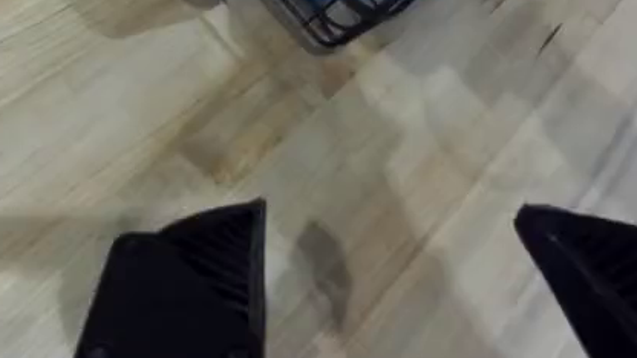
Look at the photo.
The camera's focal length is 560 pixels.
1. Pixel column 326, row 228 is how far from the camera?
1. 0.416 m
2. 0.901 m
1
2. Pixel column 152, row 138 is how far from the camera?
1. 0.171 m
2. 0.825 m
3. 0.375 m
3
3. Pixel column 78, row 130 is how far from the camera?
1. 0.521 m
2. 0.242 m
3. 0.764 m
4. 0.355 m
4
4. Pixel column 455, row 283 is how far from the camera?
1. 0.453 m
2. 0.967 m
1
